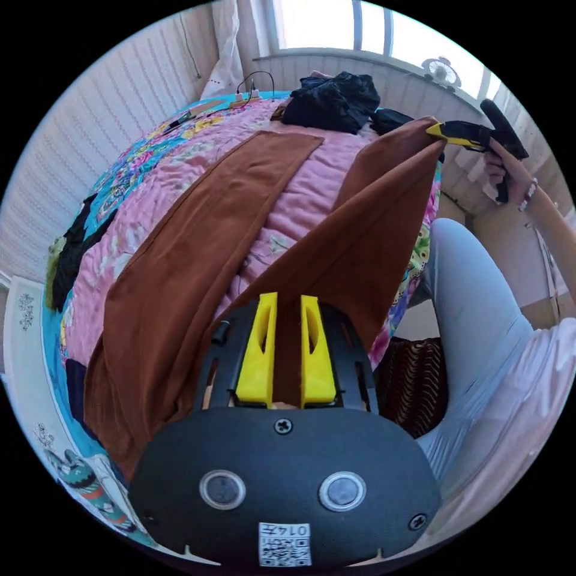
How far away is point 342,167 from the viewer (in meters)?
0.30

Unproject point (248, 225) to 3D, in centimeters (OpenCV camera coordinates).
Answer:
(-7.2, -11.6, 26.9)

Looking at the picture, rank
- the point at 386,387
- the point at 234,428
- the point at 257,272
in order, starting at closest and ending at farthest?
the point at 234,428, the point at 257,272, the point at 386,387

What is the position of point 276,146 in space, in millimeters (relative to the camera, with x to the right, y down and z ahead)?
(-36, -385, 339)

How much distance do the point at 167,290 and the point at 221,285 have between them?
0.11 m

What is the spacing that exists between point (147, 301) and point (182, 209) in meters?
0.21

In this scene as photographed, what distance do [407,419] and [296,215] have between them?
47.1cm

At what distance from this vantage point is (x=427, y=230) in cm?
27.8

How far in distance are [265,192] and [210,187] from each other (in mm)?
141

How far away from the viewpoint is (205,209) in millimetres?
293

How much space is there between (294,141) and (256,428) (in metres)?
0.54

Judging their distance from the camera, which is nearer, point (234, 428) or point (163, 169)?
point (234, 428)

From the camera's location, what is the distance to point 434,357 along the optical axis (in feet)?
0.82

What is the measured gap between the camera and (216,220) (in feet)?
0.92

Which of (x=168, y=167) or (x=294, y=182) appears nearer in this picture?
(x=294, y=182)

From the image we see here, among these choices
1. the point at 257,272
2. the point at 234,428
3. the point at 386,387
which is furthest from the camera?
the point at 386,387

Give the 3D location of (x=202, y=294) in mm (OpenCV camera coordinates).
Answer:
(-134, 1, 238)

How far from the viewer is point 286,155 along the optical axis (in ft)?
1.05

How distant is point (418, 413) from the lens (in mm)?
229

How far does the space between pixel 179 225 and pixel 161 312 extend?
18.4 centimetres

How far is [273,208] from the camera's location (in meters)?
0.28

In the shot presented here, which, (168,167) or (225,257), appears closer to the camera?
(225,257)

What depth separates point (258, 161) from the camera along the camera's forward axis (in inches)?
12.74
